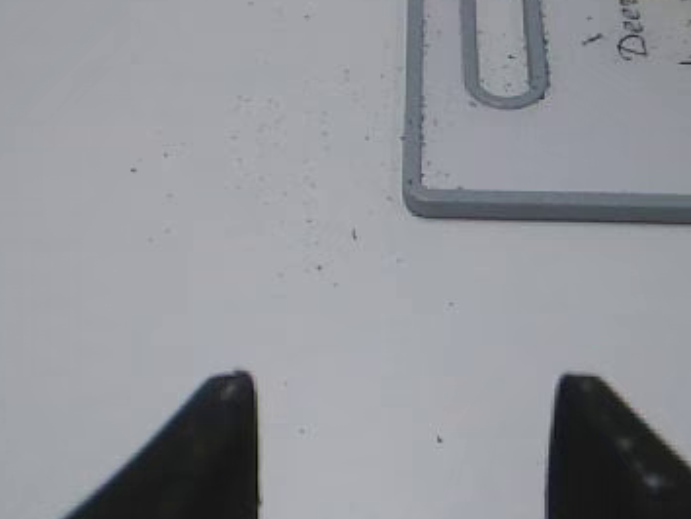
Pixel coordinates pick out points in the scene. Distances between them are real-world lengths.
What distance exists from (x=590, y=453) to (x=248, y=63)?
1.319ft

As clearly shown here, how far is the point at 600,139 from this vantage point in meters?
0.423

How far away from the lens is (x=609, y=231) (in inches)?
15.74

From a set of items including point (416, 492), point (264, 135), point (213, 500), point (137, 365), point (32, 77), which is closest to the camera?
point (213, 500)

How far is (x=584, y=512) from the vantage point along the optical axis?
10.2 centimetres

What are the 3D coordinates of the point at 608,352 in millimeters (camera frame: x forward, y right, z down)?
(367, 101, 35)

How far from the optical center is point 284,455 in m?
0.353

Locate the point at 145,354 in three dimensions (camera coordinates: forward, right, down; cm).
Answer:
(38.2, -7.8, 3.7)

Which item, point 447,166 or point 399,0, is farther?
point 399,0

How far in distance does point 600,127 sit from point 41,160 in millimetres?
257

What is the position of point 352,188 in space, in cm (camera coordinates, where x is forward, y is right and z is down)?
(42.3, 0.3, -3.2)

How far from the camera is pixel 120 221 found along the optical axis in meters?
0.423

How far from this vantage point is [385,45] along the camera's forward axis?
1.562 feet

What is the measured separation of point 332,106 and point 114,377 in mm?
163

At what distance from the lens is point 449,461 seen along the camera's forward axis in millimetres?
347

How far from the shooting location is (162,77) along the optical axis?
18.67 inches

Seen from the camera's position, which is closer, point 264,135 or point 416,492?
point 416,492

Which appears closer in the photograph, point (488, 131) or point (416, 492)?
point (416, 492)

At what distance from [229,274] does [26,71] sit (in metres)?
0.172

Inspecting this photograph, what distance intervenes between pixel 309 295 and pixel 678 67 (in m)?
0.210

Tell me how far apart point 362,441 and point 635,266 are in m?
0.133

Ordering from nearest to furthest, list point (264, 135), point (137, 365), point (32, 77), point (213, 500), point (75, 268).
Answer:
point (213, 500) < point (137, 365) < point (75, 268) < point (264, 135) < point (32, 77)

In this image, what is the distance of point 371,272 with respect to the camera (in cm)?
39.7
